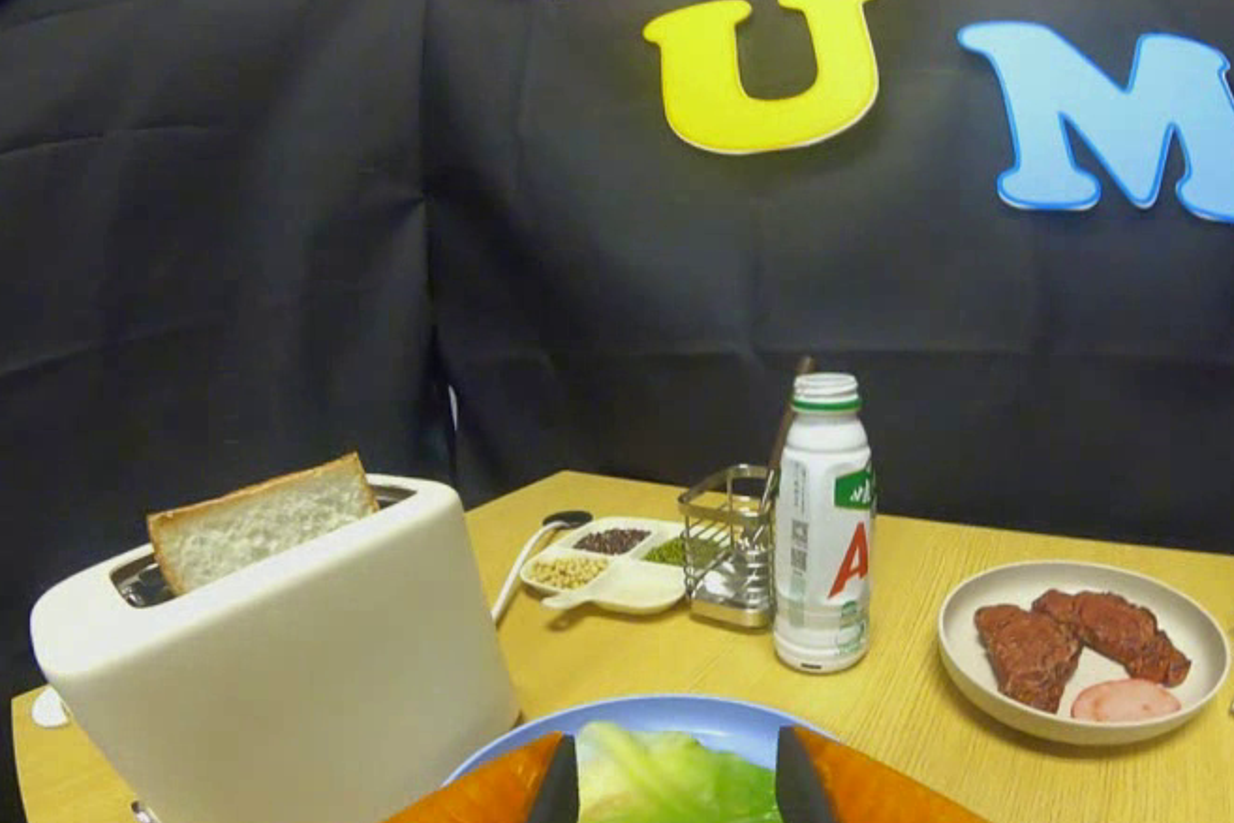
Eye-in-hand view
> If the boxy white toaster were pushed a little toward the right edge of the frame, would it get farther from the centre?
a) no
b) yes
a
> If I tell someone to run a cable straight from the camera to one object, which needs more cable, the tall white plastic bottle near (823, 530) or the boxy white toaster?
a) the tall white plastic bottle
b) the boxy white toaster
a
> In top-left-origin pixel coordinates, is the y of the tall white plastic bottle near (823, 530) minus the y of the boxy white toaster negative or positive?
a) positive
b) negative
b
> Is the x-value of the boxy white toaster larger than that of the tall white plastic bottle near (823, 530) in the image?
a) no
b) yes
a
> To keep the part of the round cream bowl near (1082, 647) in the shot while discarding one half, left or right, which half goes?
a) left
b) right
a
